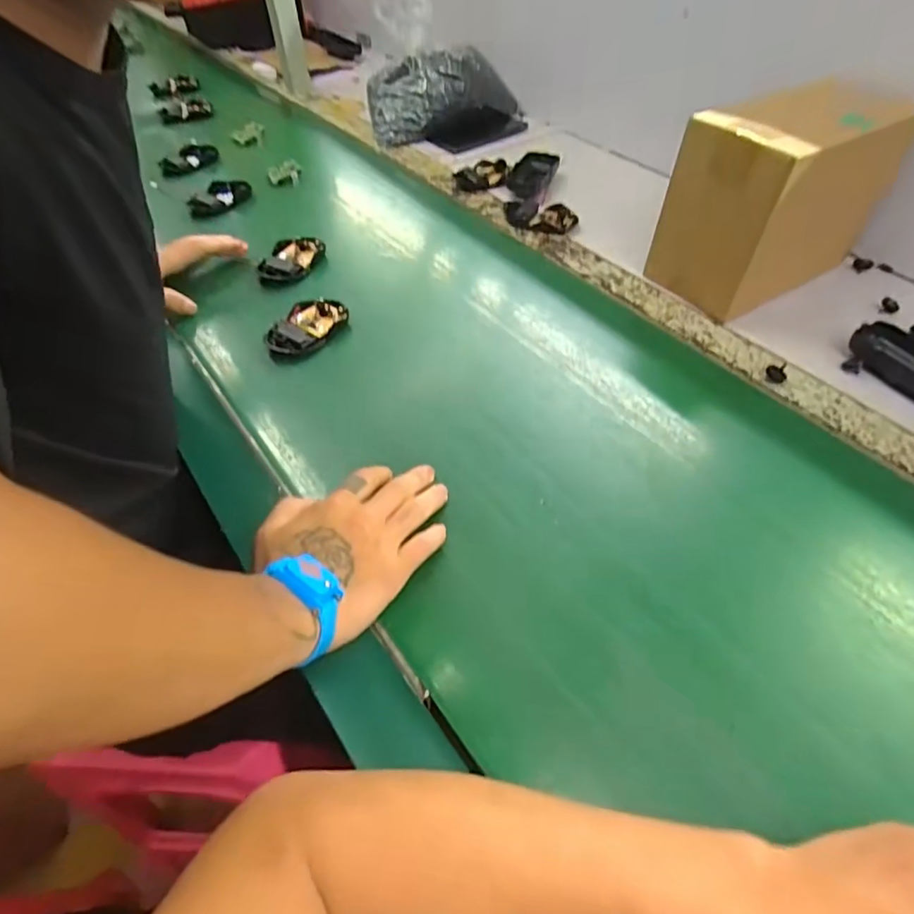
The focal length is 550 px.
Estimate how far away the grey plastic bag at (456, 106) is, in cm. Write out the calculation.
Opposite edges: (366, 101), (518, 101)
Actual span ≈ 24.2 cm
Span in pixels = 518 - 366 = 152 px
Depth = focal length · actual span / span in pixels = 550 · 24.2 / 152 = 87.6 cm
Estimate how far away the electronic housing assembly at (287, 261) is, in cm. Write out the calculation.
Opposite edges: (257, 266), (324, 256)
Actual span ≈ 8.3 cm
Span in pixels = √((324 - 257)² + (266 - 256)²) = 68 px
Depth = focal length · actual span / span in pixels = 550 · 8.3 / 68 = 67.1 cm
